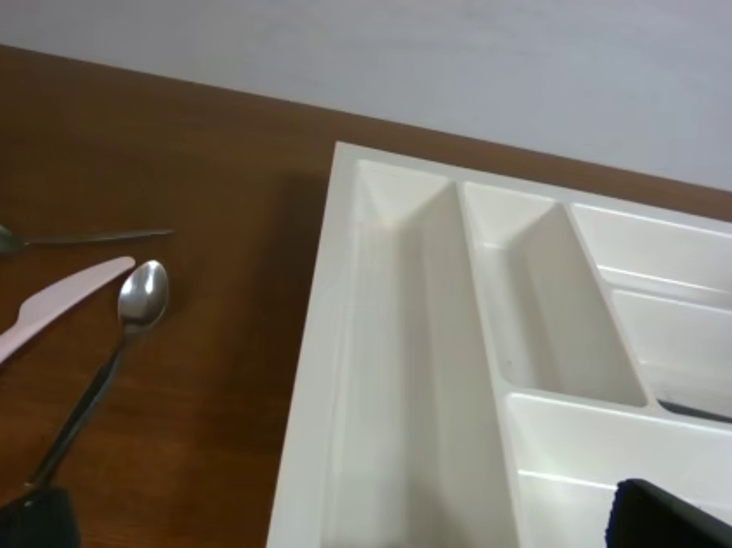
<question>To hide the thin metal handle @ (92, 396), which half of the photo should you cover, the right or left? Answer in JSON.</question>
<answer>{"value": "left"}</answer>
<question>Seen from the wrist camera, should the robot steer its gripper right or left to approach the thin metal handle? Answer in JSON.</question>
<answer>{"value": "left"}</answer>
